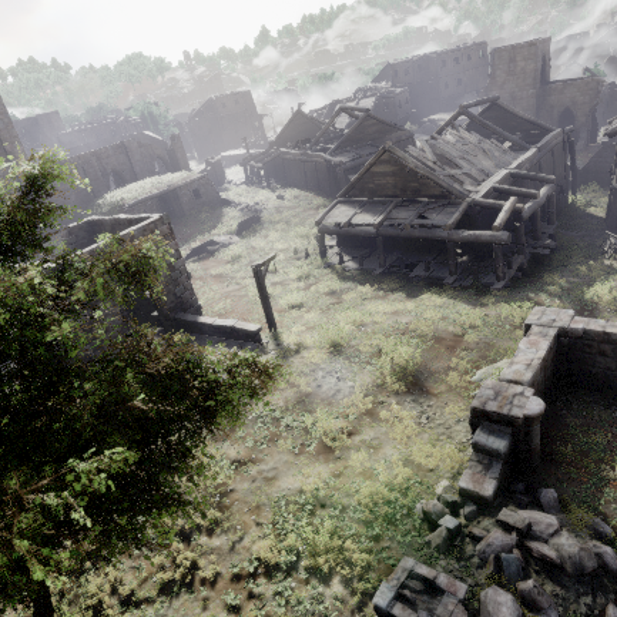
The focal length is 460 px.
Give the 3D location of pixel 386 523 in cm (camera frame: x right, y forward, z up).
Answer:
(193, 1134, -528)

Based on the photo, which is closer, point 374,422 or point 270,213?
point 374,422

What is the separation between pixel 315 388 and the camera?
16025 mm

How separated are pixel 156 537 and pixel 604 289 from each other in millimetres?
20022

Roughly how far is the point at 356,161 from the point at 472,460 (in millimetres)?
30597

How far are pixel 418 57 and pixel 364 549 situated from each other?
66020 mm

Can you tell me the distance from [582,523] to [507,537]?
7.19 ft

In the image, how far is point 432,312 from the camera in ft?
65.9

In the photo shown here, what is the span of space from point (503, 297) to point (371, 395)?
9354 millimetres

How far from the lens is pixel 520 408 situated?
11763 mm

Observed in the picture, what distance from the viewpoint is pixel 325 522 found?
11305 millimetres

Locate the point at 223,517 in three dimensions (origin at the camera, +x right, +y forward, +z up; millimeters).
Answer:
(-2240, 12031, -5466)

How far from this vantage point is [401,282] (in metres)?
25.2

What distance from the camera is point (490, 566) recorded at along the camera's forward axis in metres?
9.76

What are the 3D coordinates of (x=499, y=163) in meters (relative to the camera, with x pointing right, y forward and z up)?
(11.48, 27.32, 8.78)

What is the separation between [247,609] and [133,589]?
2785mm

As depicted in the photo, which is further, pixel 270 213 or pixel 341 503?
pixel 270 213

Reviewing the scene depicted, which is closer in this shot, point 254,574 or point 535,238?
point 254,574

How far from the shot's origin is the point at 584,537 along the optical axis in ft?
33.4

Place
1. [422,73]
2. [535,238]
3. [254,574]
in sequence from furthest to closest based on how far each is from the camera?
[422,73], [535,238], [254,574]

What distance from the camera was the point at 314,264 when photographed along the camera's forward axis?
29.0 metres

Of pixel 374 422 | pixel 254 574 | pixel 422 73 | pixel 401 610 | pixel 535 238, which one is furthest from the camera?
pixel 422 73

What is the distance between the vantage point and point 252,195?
42.9 metres
